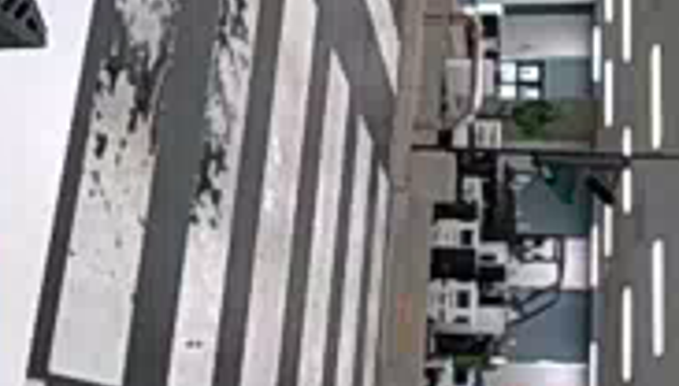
<question>Compute the depth of the spot at (x=105, y=350) in camera coordinates.</question>
<answer>2.23 metres</answer>
<question>Can you tell me whether the spot at (x=628, y=64) or the spot at (x=424, y=150) is closer to the camera?</question>
<answer>The spot at (x=424, y=150)</answer>
<question>What's the length of the vector from the spot at (x=580, y=24) to the spot at (x=205, y=5)?</question>
<answer>7.10 metres</answer>
<question>How far away does the spot at (x=558, y=98) sit from the point where this was shot?</question>
<answer>9.17 metres</answer>
<question>Going by depth from the camera, is the spot at (x=580, y=24) the nearer one relative to the spot at (x=228, y=120)? Return a boolean.</question>
<answer>False</answer>
<question>Estimate the real-world distance between the spot at (x=228, y=120) and the spot at (x=558, y=98).</question>
<answer>6.73 metres</answer>
<question>What's the distance to the spot at (x=205, y=5) from the camera position?</question>
<answer>2.90 metres</answer>
<question>Give the 3D distance separating the spot at (x=105, y=350) and the spot at (x=628, y=64).</question>
<answer>7.47 metres</answer>
